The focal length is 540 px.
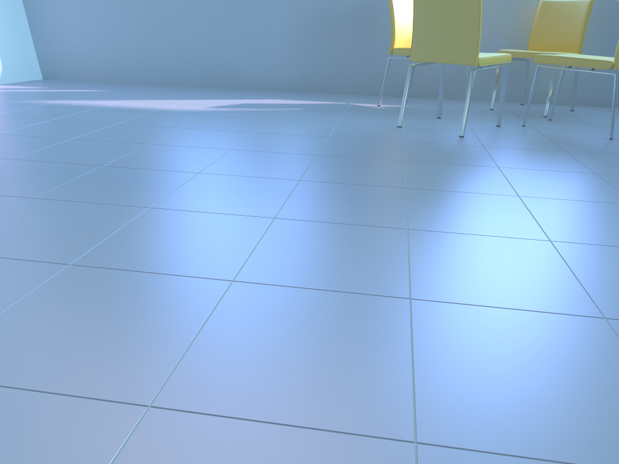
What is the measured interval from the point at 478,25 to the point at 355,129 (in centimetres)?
74

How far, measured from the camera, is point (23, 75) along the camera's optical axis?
425 centimetres

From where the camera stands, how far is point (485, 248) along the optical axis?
1.28 m

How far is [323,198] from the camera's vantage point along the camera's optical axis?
5.30ft

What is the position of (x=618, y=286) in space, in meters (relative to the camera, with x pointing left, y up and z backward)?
(-0.64, -0.11, -1.11)

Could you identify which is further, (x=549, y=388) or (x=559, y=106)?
(x=559, y=106)

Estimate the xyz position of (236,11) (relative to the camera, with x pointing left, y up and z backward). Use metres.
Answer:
(0.55, 1.66, -4.05)

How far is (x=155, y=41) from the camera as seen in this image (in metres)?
4.22

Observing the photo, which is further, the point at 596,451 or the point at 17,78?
the point at 17,78

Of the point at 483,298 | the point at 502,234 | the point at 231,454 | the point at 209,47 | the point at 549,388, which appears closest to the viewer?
the point at 231,454

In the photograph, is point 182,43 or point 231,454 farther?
point 182,43

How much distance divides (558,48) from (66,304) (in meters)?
3.58

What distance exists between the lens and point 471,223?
1.45 metres

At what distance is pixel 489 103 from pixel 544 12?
673 millimetres

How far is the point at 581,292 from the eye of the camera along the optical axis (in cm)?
108

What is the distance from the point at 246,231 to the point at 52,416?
71cm

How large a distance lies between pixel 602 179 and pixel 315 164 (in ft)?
3.43

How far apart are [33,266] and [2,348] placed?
12.3 inches

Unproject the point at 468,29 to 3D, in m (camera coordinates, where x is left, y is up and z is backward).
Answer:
(-0.74, 0.94, -2.49)

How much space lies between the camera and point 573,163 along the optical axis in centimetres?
216

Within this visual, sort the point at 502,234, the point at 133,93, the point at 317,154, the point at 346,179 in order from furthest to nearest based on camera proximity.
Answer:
the point at 133,93 > the point at 317,154 > the point at 346,179 > the point at 502,234

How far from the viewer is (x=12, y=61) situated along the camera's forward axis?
4142 millimetres

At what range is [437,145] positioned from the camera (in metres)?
2.40
